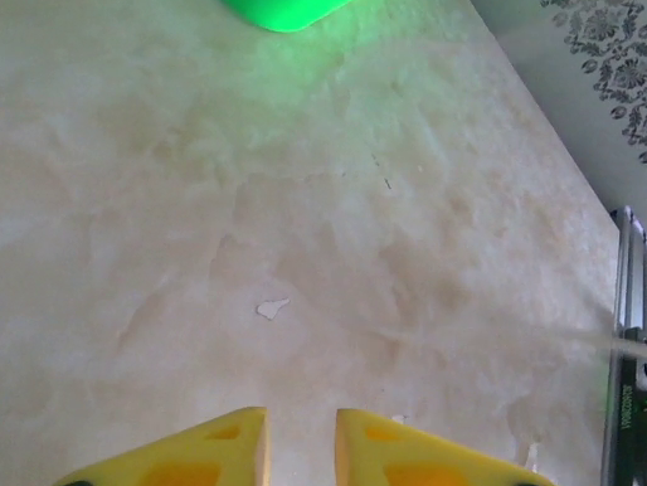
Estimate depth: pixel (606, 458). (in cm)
Approx. 30.8 centimetres.
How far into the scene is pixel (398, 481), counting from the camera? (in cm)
Approx. 7.2 centimetres.
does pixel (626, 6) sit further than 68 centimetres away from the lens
No.
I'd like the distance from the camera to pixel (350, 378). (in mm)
Approx. 190 millimetres.
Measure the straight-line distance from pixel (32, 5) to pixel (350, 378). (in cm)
Approx. 17.1 centimetres.
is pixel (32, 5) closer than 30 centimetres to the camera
Yes.
